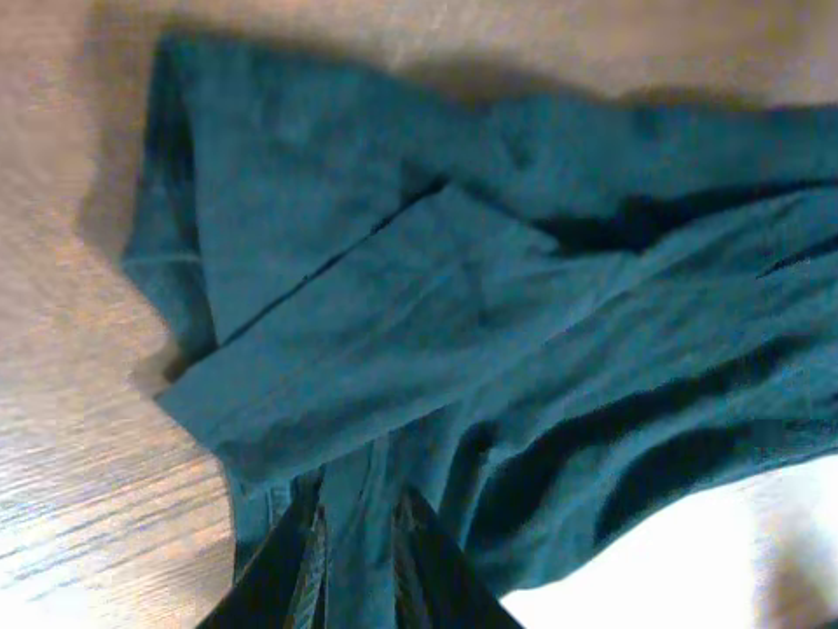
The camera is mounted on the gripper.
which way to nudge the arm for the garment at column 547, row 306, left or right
Right.

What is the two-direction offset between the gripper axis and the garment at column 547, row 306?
Right: 74 mm, down: 25 mm.

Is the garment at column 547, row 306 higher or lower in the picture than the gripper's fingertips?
Higher.

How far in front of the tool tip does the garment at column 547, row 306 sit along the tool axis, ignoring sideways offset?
Approx. 136 mm.

